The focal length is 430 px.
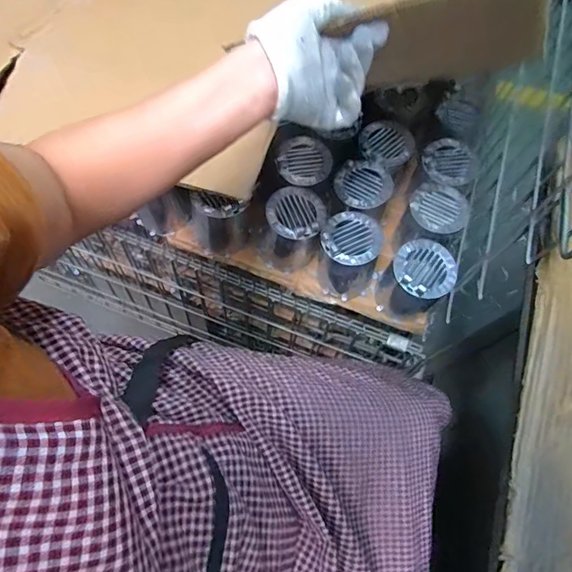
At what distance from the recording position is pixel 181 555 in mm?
318

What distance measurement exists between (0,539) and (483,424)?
74.2 cm

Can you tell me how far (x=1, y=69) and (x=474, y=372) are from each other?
94.5 cm

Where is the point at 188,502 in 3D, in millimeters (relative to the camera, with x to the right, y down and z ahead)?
(-76, 169, 335)

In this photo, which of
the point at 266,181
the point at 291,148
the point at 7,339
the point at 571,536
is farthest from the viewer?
the point at 266,181

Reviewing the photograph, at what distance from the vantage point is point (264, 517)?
15.49 inches

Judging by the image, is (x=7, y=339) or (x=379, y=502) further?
(x=379, y=502)

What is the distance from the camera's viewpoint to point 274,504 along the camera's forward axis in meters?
0.406

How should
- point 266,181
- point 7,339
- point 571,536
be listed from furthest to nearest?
point 266,181, point 571,536, point 7,339

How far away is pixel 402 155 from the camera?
2.193 feet

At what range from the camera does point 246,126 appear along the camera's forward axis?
355mm

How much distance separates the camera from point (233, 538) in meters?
0.345

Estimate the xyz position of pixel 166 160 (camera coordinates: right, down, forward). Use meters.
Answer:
(-0.097, -0.103, 0.352)

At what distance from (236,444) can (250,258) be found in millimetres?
370

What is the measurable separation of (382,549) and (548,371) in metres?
0.277

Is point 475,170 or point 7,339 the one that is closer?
point 7,339

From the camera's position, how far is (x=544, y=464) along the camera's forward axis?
34.6cm

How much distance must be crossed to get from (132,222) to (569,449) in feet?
2.310

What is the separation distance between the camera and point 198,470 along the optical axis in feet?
1.129

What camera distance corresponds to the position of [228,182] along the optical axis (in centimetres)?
55.7

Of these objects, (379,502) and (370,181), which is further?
(370,181)

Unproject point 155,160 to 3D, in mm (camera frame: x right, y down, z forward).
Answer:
(-106, -102, 349)

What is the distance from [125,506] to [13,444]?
0.226 feet
